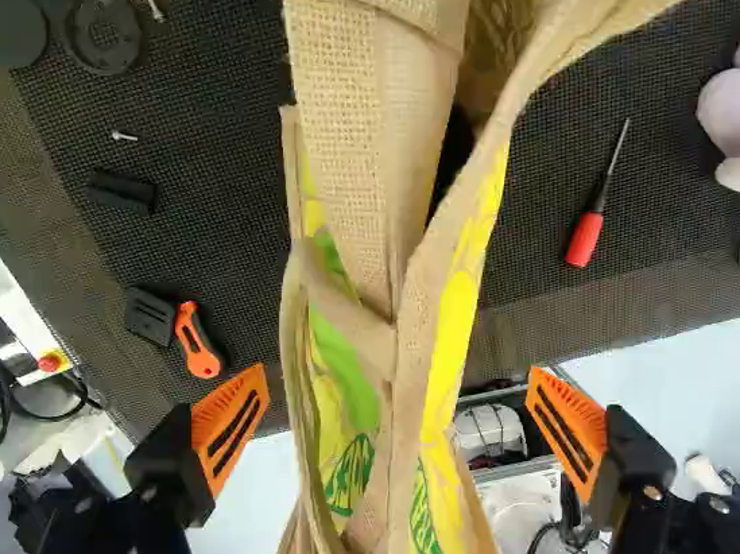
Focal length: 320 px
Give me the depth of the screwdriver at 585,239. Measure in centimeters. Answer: Approximately 37cm
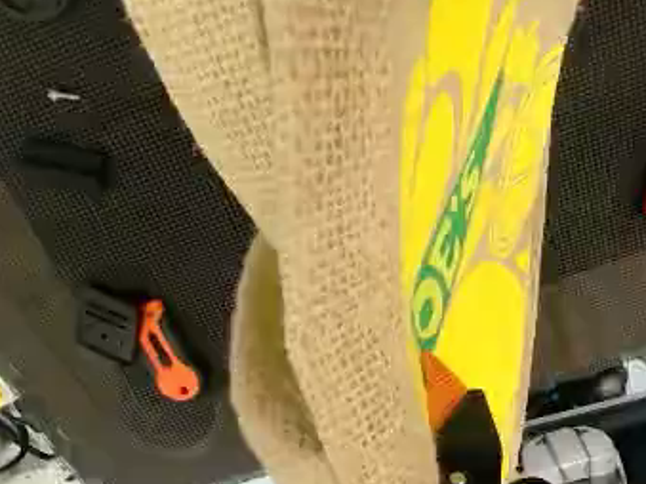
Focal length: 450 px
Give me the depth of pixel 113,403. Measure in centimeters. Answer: Approximately 51cm
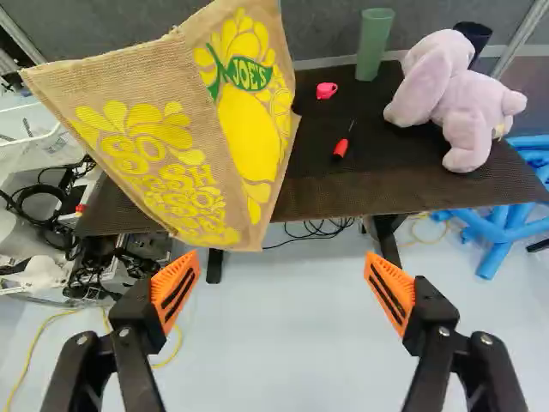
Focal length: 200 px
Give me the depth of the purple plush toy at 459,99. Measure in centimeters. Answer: Approximately 42cm
